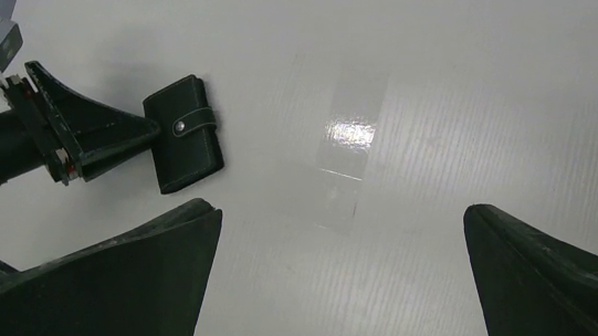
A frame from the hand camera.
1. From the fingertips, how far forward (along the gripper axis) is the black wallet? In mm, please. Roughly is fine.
185 mm.
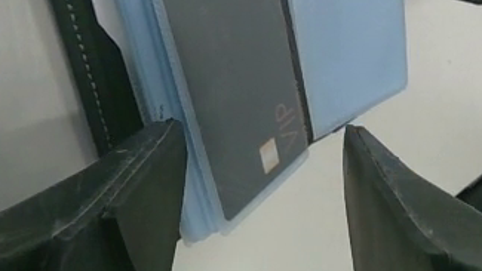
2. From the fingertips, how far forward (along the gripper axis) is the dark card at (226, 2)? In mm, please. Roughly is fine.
49 mm.
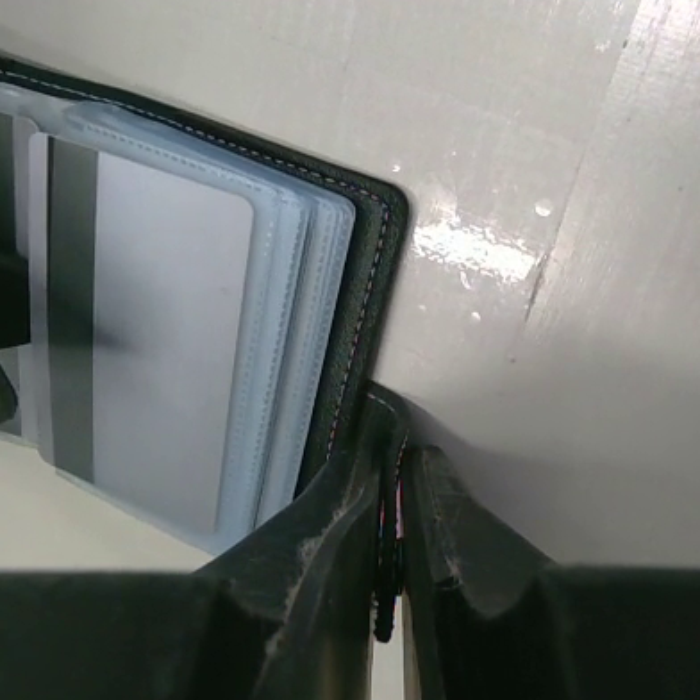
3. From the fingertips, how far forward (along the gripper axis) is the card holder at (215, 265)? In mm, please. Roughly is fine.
29 mm.
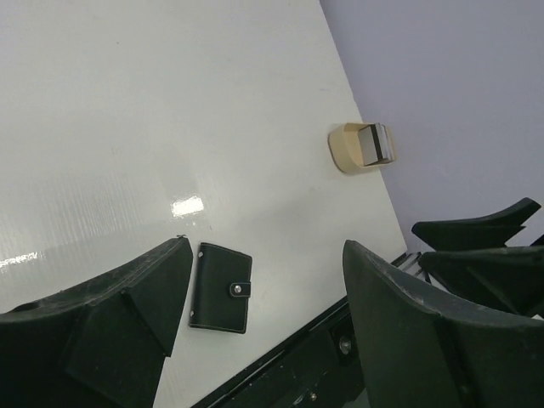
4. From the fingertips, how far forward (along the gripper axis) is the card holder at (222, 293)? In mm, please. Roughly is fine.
100 mm.
